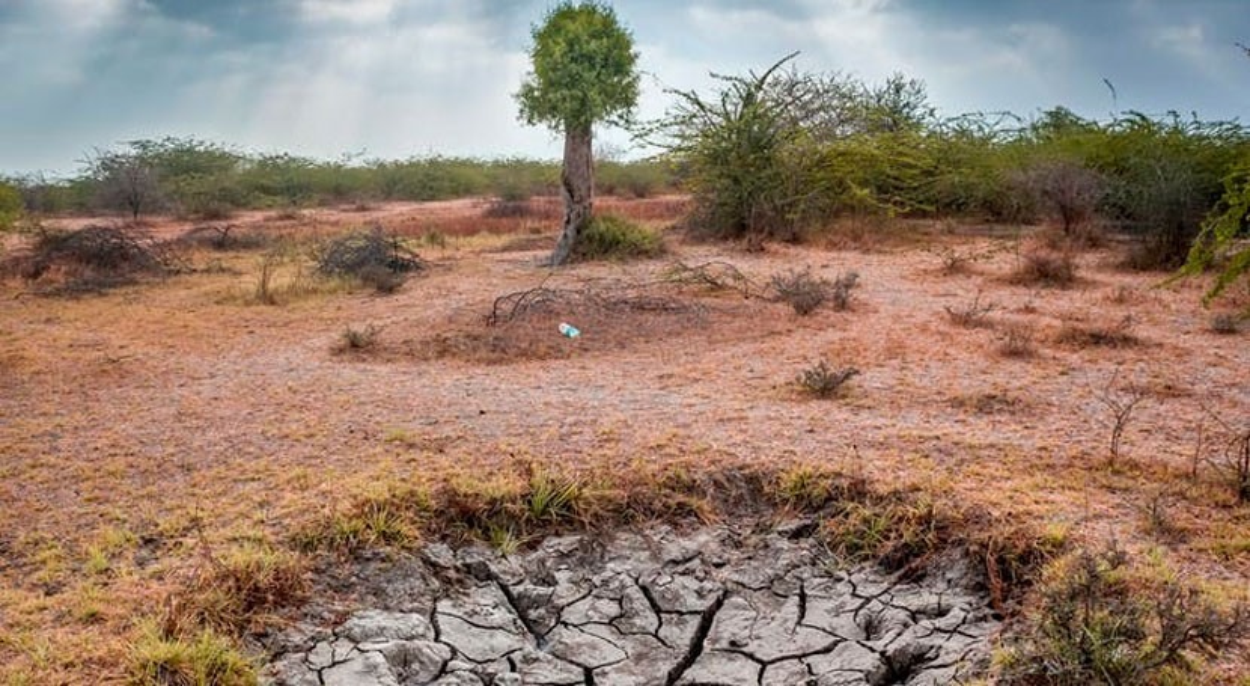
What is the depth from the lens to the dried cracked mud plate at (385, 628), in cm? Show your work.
Opposite edges: (337, 628), (431, 624)
Real size parallel to the image plane ≈ 33.1 cm
Size in the image = √((431 − 337)² + (628 − 624)²) = 94 px
Focal length ≈ 990 px
Distance = focal length × real size ÷ size in the image = 990 × 33.1 ÷ 94 = 348.6 cm
